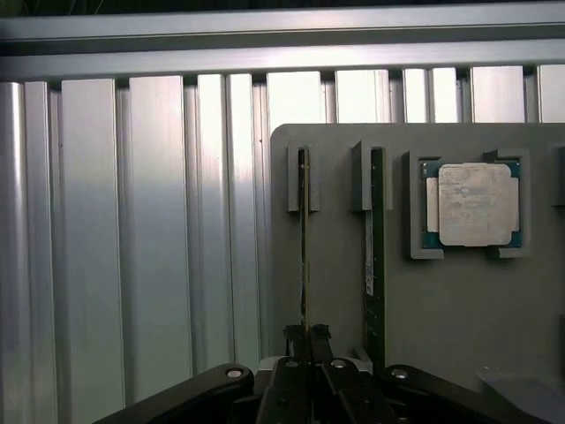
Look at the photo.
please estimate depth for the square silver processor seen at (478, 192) 0.178 m
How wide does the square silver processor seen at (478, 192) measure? 0.041 m
